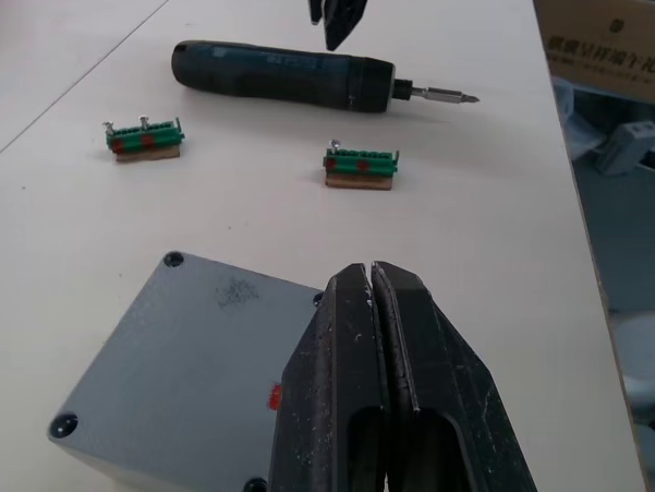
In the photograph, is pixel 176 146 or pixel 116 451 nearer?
pixel 116 451

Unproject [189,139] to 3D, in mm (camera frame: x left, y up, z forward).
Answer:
(99, 76, 305)

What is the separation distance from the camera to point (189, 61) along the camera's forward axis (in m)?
0.320

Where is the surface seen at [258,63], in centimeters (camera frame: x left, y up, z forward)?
(5.0, 13.3, 31.2)

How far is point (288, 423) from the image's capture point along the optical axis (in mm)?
65

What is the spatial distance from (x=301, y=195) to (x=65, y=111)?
195mm

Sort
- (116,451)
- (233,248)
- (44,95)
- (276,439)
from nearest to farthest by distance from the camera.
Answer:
(276,439) → (116,451) → (233,248) → (44,95)

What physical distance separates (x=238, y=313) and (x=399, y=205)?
0.151 meters

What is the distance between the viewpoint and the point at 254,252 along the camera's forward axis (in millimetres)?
246

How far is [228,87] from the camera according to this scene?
32.5 centimetres

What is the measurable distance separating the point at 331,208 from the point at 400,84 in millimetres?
121

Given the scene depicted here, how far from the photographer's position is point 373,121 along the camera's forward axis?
0.330m

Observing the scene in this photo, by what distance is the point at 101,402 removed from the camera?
0.135 m

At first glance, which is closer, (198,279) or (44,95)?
(198,279)

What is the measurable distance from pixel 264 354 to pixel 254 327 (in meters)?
0.011

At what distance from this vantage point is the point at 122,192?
270mm

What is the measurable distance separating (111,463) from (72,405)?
23mm

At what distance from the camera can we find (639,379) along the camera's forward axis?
1.135 feet

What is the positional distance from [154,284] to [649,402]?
0.390 metres

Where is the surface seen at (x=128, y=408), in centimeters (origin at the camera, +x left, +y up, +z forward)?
(6.3, -5.1, 13.5)

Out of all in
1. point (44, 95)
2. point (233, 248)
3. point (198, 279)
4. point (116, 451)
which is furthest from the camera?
point (44, 95)

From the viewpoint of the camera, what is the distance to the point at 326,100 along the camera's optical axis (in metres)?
0.322

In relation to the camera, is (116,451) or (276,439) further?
(116,451)
